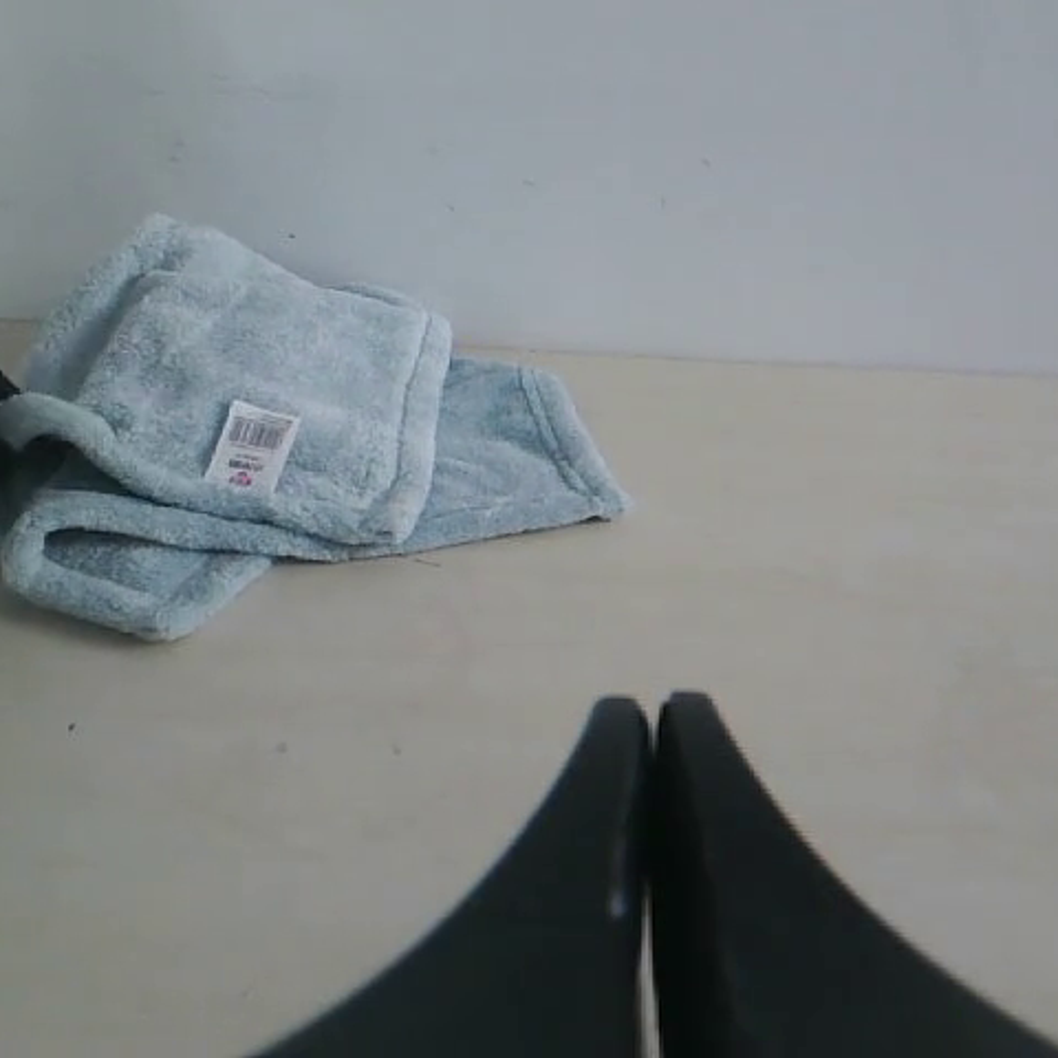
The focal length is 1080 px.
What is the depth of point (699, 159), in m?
0.626
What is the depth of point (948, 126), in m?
0.612
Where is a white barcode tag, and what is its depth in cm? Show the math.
Position in the image: (256, 439)
Opposite edges: (222, 438), (284, 459)
Span in pixels = √((284 - 222)² + (459 - 438)²) = 65 px
True span ≈ 2.7 cm
Distance from the camera = focal length × true span / span in pixels = 1080 × 2.7 / 65 = 44.9 cm
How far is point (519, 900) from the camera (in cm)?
7.7
